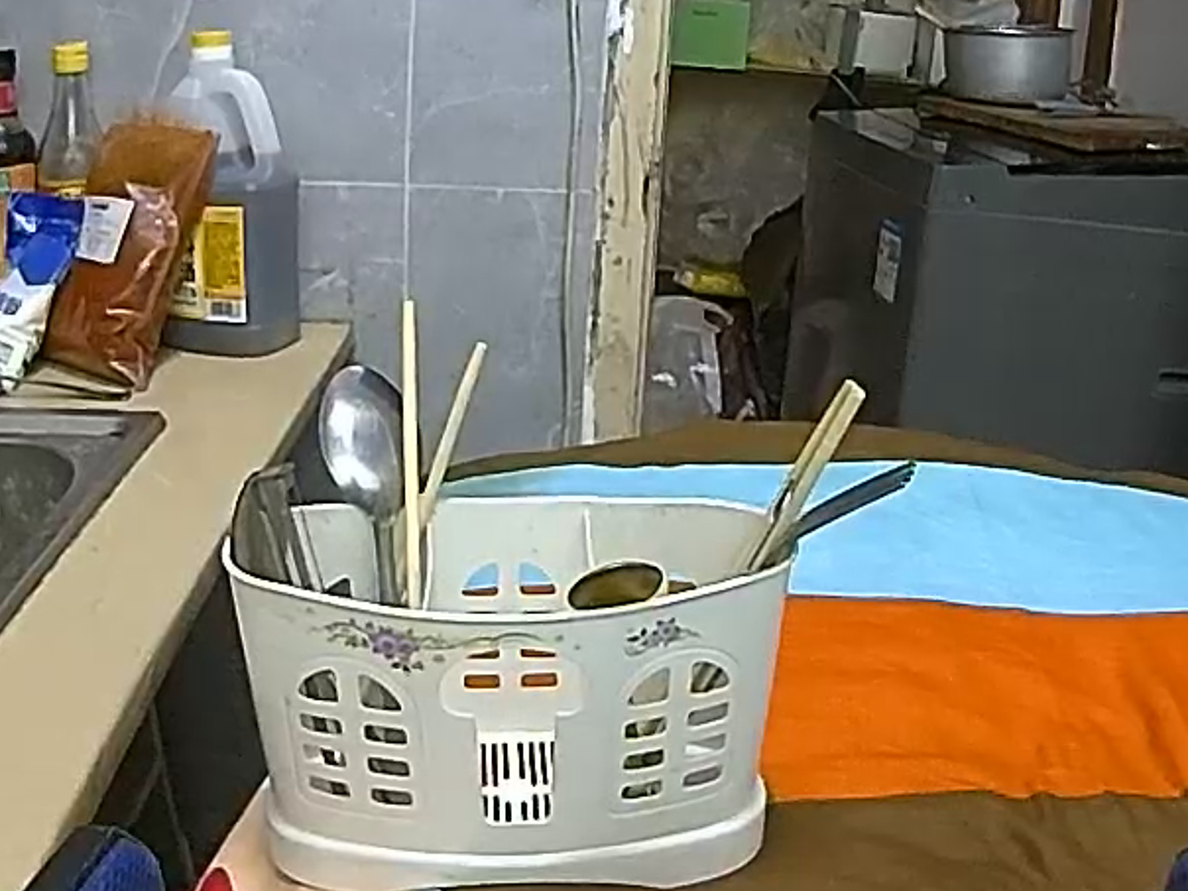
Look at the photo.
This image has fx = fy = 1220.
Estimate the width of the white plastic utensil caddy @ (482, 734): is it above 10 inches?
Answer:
No
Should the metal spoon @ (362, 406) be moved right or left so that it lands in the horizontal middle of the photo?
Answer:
Right
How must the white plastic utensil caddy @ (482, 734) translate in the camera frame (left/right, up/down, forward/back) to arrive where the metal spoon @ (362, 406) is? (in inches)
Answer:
2.0 inches left, 4.3 inches up, 1.8 inches forward
